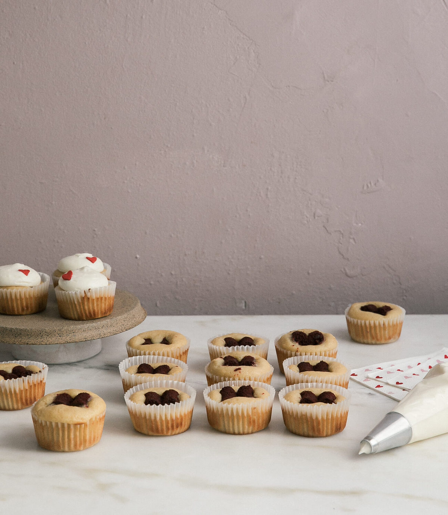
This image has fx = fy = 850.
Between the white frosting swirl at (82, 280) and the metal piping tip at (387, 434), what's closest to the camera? metal piping tip
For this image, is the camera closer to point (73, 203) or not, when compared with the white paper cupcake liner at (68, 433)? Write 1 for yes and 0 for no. 0
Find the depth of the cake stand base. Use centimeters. 97.8
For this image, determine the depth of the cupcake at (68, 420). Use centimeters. 77.8
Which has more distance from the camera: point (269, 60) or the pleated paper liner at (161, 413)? point (269, 60)
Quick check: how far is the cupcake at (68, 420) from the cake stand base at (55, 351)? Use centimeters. 21.0
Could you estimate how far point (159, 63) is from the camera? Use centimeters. 120.3
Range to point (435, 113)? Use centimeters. 124.5
